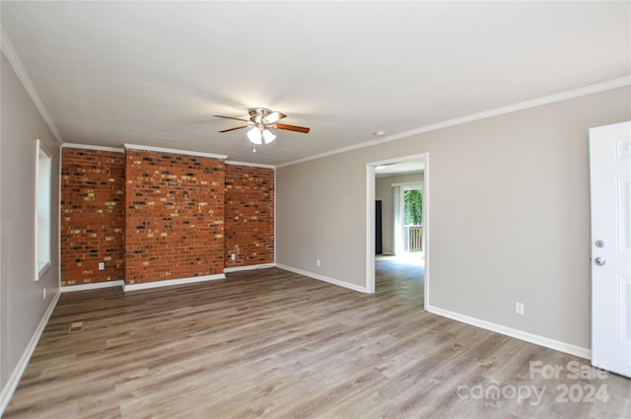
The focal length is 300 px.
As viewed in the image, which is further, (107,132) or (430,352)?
(107,132)

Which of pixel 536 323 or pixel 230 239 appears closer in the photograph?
pixel 536 323

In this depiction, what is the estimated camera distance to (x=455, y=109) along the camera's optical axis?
331 cm

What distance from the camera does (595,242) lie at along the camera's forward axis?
256cm

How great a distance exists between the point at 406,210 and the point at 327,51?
813 centimetres

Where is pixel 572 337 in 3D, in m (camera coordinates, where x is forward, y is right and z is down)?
(2.79, 2.39, 1.19)

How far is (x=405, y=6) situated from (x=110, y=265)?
5.89 metres

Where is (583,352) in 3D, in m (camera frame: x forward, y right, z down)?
(2.72, 2.42, 1.29)

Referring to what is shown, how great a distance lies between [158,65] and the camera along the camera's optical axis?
2299 millimetres

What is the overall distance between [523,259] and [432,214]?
1146mm

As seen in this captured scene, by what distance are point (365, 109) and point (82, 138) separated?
4.34 meters

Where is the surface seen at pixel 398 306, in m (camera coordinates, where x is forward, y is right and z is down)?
(4.25, 1.18, 1.37)

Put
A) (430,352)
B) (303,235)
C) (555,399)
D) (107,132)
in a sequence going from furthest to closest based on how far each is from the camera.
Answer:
1. (303,235)
2. (107,132)
3. (430,352)
4. (555,399)

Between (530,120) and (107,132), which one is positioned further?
(107,132)

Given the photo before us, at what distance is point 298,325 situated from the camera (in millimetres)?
3506

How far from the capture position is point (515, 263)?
3172 millimetres

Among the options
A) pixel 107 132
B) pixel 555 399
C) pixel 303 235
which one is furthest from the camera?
pixel 303 235

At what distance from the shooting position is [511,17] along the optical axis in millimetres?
1739

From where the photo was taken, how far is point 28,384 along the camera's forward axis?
2287 mm

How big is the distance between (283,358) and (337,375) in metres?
0.55

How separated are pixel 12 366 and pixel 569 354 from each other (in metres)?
4.65

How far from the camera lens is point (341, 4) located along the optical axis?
1.62 metres

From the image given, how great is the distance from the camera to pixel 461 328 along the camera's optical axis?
3.41 m
